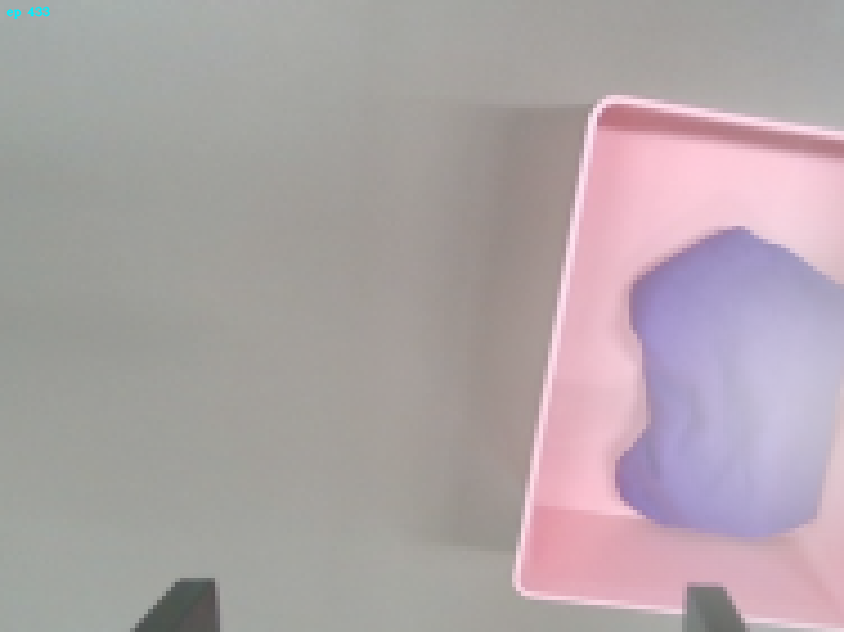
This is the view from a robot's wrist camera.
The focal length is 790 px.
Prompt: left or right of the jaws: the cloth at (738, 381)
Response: right

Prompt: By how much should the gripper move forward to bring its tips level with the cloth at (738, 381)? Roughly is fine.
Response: 39 cm

